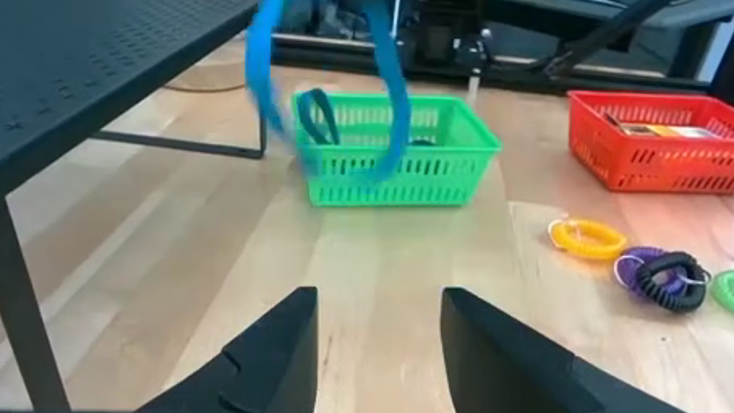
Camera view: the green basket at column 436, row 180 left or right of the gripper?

right

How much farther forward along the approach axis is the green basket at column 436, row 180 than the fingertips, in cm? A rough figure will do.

36

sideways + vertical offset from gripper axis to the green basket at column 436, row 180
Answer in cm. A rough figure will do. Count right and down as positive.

[9, 8]

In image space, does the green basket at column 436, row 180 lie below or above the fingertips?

above

